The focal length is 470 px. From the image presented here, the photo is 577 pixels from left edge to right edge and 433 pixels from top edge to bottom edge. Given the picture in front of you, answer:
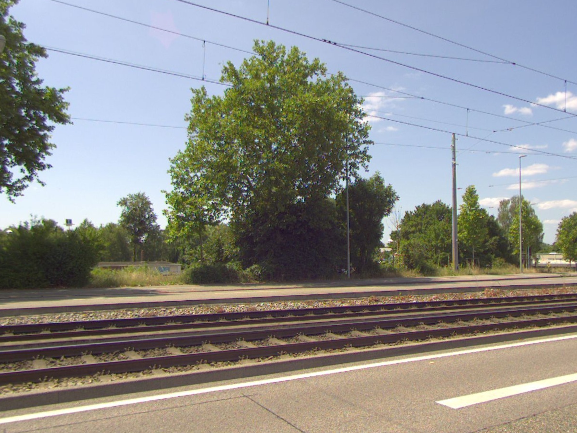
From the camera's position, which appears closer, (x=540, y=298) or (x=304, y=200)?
(x=540, y=298)

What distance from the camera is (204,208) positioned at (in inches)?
1086

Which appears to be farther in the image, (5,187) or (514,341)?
(5,187)

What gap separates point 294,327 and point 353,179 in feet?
87.2

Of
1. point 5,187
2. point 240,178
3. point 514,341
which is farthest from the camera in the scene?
point 240,178

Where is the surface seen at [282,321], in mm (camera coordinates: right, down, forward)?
(-141, 2143, 9884)

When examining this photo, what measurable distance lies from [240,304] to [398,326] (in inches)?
185

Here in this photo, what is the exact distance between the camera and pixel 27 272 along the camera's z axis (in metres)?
21.9

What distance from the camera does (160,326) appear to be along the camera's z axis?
945 centimetres

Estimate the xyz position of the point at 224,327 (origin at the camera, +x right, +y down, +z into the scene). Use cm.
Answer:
(-126, 209, 917)

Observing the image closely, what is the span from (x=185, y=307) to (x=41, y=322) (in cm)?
364

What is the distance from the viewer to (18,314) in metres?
10.4

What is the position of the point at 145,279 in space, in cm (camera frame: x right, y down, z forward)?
(-774, 329, 2519)

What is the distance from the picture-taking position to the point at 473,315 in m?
12.0

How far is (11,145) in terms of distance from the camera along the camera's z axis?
22.7 meters

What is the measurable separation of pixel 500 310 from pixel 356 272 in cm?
2181

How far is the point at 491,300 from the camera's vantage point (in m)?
15.1

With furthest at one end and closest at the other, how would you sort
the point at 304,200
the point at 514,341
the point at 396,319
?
1. the point at 304,200
2. the point at 396,319
3. the point at 514,341

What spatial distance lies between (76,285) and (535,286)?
21211mm

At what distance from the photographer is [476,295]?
55.8 feet

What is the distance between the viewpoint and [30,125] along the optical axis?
2180 centimetres

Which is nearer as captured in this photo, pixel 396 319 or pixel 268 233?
pixel 396 319

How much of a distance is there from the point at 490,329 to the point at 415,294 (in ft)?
23.9
